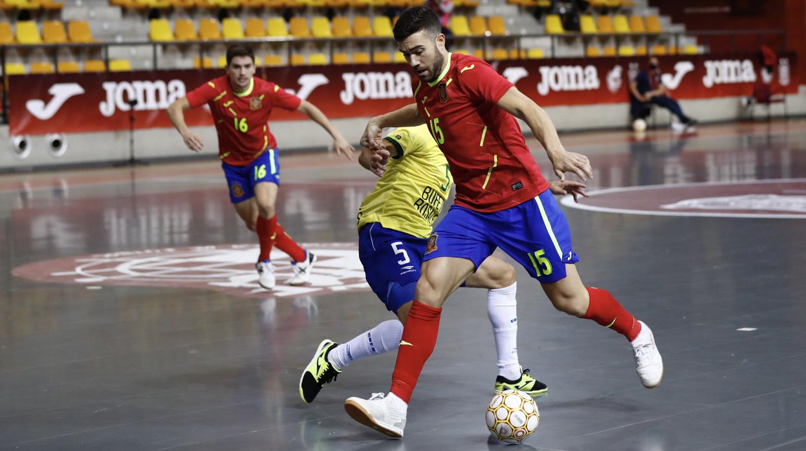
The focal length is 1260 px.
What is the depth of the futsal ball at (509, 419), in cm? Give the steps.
Opposite edges: (485, 416), (540, 416)
True size ≈ 24.5 cm
Size in pixels = 540 - 485 = 55 px
Depth = focal length · true size / size in pixels = 1260 · 24.5 / 55 = 561.3 cm
